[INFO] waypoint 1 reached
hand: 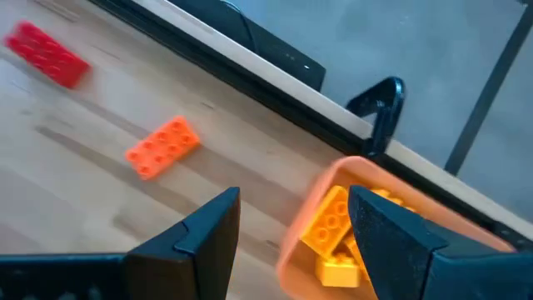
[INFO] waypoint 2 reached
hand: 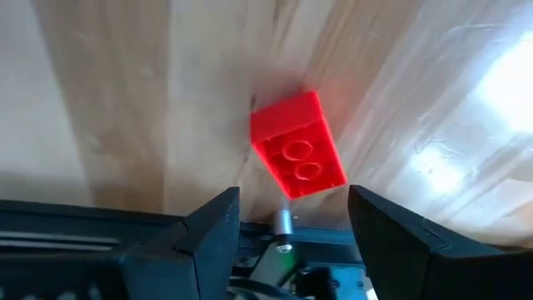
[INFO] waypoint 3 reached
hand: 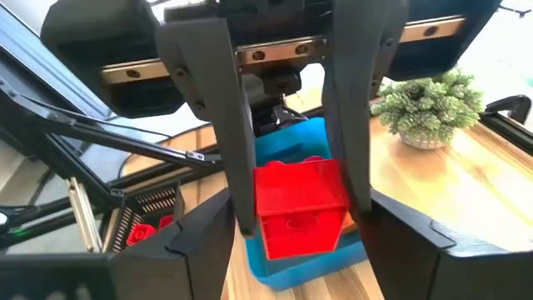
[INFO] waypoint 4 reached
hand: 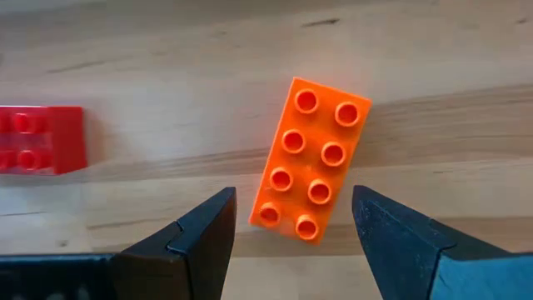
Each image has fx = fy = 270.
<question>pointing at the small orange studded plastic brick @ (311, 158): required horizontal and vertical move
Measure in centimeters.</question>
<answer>0.5 centimetres to the right; 1.4 centimetres up.</answer>
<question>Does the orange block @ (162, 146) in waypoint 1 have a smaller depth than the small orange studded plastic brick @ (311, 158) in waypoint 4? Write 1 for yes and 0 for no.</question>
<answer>0</answer>
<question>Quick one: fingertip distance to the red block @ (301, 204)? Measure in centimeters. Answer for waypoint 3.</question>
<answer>Approx. 1.1 centimetres.</answer>
